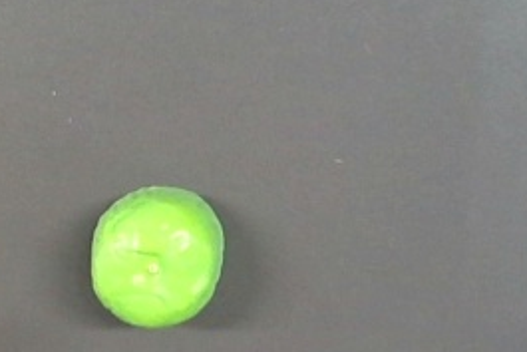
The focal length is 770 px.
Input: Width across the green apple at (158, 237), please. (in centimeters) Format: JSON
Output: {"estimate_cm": 6.6}
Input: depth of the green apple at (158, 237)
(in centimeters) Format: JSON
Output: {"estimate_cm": 38.4}
